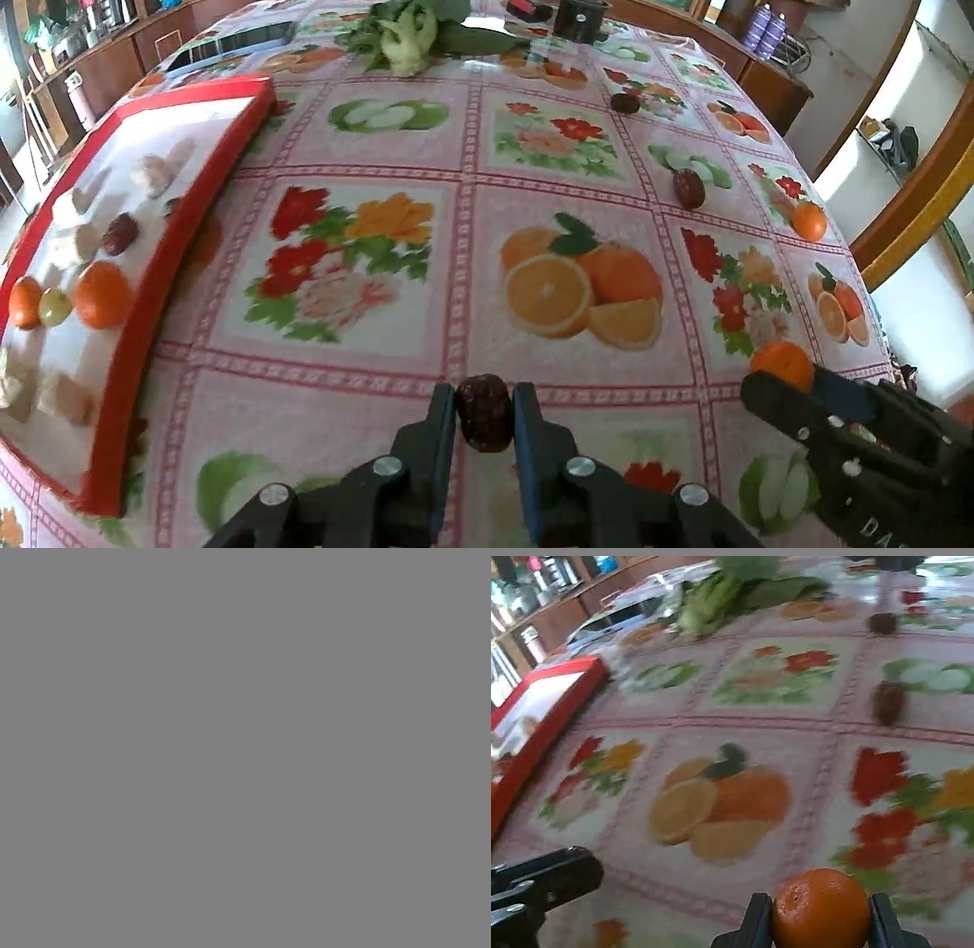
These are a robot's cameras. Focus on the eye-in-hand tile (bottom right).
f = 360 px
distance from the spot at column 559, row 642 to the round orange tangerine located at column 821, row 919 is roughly 74.1 inches
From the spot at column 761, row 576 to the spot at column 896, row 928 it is 16.9 inches.
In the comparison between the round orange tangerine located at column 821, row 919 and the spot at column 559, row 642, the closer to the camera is the round orange tangerine located at column 821, row 919.
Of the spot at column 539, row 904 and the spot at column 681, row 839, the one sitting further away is the spot at column 681, row 839.
